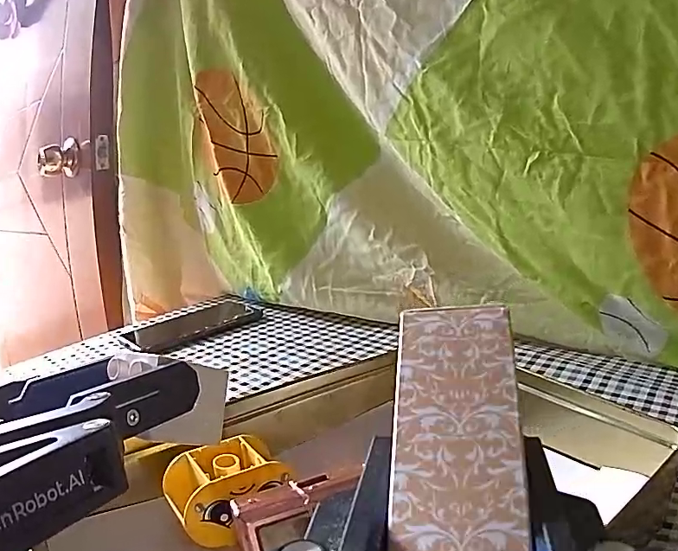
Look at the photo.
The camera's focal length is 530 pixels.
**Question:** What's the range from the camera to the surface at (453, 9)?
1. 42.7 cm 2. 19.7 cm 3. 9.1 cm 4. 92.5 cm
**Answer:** 1

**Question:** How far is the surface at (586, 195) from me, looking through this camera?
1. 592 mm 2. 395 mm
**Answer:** 2

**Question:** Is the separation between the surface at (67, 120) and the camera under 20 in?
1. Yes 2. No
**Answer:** 2

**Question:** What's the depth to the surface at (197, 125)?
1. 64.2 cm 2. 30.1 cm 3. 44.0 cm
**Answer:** 1

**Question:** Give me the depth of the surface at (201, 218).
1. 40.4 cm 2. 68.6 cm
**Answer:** 2

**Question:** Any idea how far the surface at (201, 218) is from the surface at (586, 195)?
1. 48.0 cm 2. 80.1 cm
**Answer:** 1

